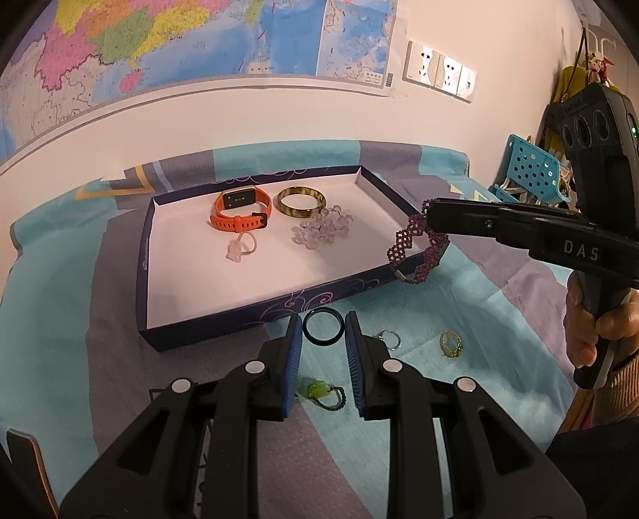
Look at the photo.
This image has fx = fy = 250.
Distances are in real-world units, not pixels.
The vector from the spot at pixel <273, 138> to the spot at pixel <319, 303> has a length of 28 centimeters.
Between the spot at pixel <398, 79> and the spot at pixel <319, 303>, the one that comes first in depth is the spot at pixel <319, 303>.
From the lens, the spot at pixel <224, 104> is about 28 centimeters away.
